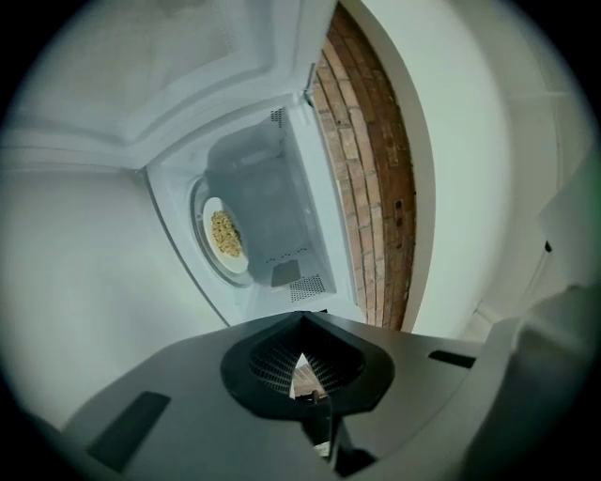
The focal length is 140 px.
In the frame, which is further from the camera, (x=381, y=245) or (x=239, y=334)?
(x=381, y=245)

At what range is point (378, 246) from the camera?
1.814 feet

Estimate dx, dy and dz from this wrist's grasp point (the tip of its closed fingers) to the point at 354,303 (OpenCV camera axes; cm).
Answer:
(8.4, 5.5, 11.0)

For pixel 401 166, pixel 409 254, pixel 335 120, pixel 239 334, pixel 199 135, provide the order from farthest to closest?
pixel 409 254
pixel 401 166
pixel 335 120
pixel 199 135
pixel 239 334

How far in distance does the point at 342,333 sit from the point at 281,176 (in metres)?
0.393

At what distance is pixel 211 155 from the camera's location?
0.726 feet

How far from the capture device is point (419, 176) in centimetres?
40.6

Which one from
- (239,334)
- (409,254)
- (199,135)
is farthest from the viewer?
(409,254)

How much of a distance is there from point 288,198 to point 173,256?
0.313 meters

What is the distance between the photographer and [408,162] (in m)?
0.448

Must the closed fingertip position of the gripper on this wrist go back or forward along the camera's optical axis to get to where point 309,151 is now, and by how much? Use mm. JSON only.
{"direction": "forward", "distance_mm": 37}

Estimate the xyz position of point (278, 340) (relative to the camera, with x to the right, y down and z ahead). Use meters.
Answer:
(-0.013, 0.061, 0.075)

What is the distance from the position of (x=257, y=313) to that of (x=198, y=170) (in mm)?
285

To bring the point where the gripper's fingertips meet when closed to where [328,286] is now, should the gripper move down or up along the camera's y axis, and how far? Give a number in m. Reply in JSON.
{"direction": "down", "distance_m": 0.026}

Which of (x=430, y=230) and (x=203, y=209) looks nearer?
(x=203, y=209)

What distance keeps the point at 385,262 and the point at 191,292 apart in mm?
692

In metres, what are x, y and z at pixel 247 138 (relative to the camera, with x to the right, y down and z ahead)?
(-0.090, -0.176, 0.208)

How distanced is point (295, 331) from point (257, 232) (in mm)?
361

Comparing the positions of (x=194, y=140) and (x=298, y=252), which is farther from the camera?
(x=298, y=252)

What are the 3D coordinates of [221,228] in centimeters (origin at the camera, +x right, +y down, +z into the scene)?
(-14.2, -2.0, 23.8)

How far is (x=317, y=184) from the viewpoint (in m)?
0.160

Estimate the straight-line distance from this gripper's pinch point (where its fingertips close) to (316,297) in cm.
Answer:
12.1

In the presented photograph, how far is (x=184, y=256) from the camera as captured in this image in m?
0.179

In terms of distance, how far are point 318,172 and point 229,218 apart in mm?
207

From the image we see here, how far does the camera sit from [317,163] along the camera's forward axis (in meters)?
0.152

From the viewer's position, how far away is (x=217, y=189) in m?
0.292

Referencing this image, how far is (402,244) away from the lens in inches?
22.36
